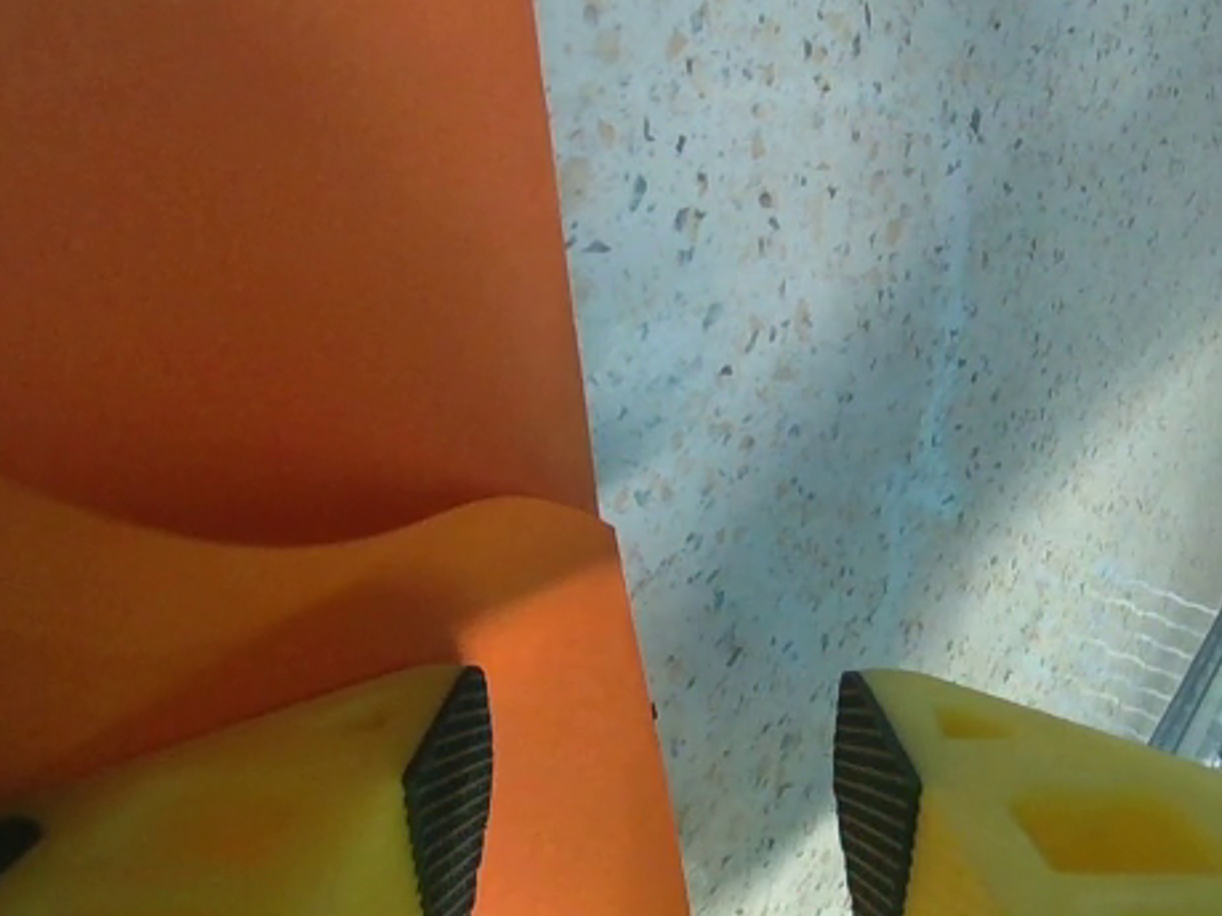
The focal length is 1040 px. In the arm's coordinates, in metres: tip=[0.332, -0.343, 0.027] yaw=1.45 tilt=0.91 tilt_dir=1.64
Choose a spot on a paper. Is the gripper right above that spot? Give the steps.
Paper: at (169, 177)
Going straight down, the gripper lands at: (556, 658)
Error right in the image ~ -0.029 m
Error up in the image ~ 0.051 m
Image right, in the arm's axes = (cos(yaw), sin(yaw)) = (cos(1.45), sin(1.45)) = (0.121, 0.993)
Image up, in the arm's axes = (-sin(yaw), cos(yaw)) = (-0.993, 0.121)
Move = error right * image right + error up * image up = -0.029 * (0.121, 0.993) + 0.051 * (-0.993, 0.121) = (-0.054, -0.023) m
New position = tip + move = (0.332, -0.343) + (-0.054, -0.023) = (0.278, -0.366) m
Length of the move = sqrt((-0.054)**2 + (-0.023)**2) = 0.059 m
Lined up (within 0.02 m)? 0.059 >= 0.02, so no
